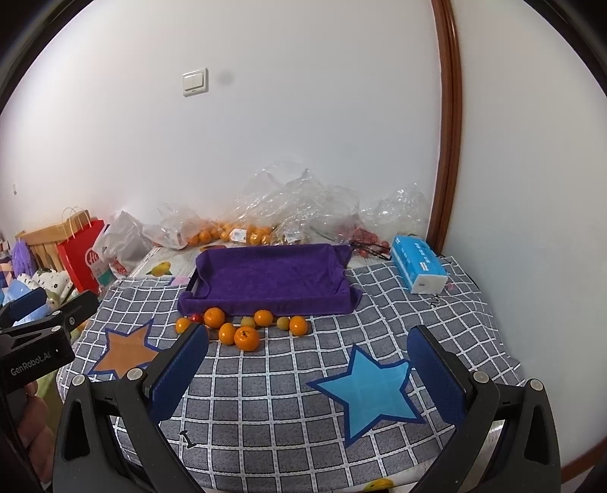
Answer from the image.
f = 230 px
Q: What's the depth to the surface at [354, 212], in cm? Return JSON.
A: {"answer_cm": 59.1}
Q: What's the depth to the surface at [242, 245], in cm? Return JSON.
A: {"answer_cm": 67.4}
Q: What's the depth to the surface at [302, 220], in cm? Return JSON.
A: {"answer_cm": 62.9}
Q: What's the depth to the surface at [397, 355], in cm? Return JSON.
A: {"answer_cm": 34.1}
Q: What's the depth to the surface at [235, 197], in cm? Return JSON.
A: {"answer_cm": 66.1}
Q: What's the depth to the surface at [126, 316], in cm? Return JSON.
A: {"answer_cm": 40.2}
